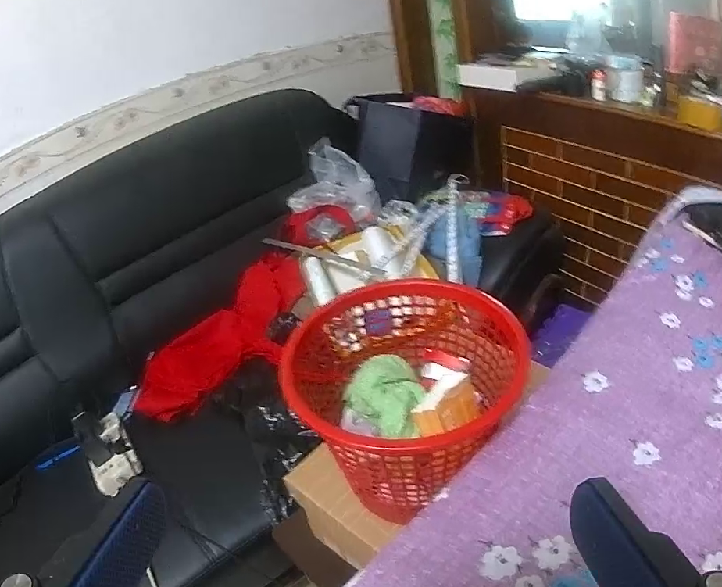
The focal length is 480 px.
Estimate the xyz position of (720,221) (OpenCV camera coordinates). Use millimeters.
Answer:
(495, -114, 525)

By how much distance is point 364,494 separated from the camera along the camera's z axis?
0.426 meters

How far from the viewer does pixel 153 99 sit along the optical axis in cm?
118.9

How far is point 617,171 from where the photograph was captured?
3.237 feet

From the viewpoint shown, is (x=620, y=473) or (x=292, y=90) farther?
(x=292, y=90)

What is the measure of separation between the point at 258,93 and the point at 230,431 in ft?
3.405

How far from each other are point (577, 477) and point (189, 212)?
1.043m

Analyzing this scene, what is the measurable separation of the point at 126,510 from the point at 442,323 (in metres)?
0.419

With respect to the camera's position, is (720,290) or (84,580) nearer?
(84,580)

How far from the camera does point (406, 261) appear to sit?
981 millimetres

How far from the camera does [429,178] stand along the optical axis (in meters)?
1.290

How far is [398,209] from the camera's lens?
1175 millimetres

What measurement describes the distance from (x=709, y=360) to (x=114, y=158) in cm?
126.3

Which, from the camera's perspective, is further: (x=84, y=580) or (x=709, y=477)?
(x=709, y=477)

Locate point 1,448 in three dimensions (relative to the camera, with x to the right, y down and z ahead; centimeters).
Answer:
(-80.7, 31.9, 80.7)

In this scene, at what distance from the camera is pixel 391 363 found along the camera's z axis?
442mm

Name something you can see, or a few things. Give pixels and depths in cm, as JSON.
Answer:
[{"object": "cardboard box", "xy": [327, 500], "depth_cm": 48.3}, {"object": "black sofa", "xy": [22, 305], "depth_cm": 87.0}, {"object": "green crumpled wad", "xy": [383, 395], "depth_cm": 40.6}, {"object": "wooden cabinet", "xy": [608, 172], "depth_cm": 101.1}]

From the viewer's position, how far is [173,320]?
1.068 meters
